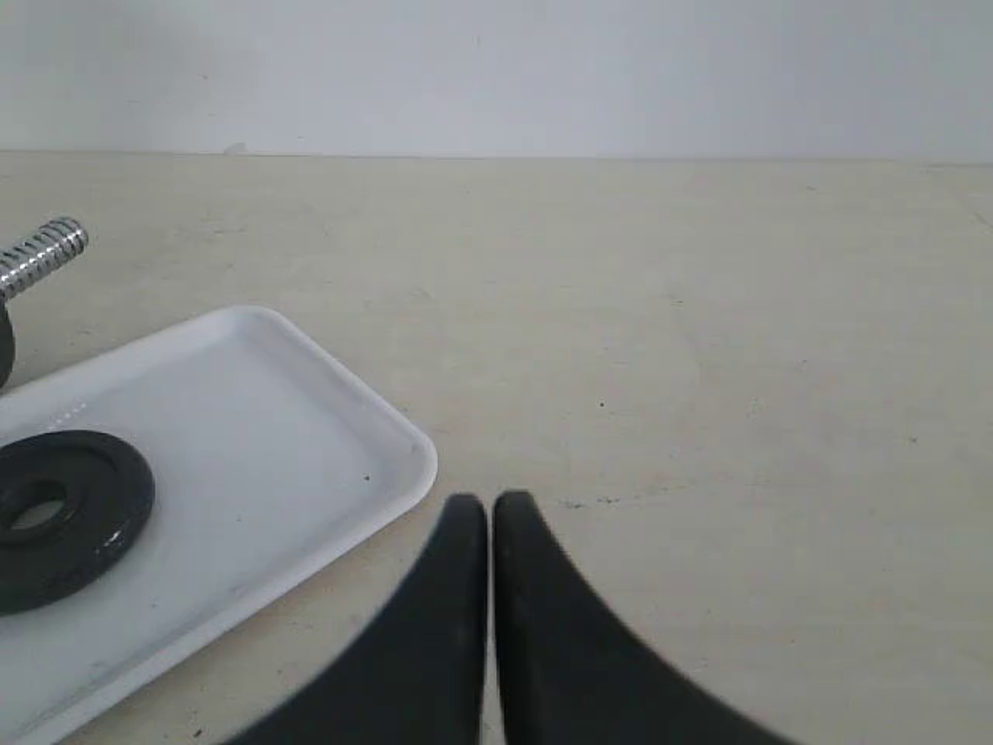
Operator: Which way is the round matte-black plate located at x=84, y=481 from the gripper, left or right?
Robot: Left.
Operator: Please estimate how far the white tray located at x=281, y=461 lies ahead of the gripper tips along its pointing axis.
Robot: About 22.2cm.
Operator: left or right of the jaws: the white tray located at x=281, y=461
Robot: Left.
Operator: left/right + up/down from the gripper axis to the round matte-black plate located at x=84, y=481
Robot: 17.1cm to the left, 9.5cm down.
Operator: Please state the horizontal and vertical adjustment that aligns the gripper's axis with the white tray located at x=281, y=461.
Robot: 10.0cm to the left, 10.8cm down.
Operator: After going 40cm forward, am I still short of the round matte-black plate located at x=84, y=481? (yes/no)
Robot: No.
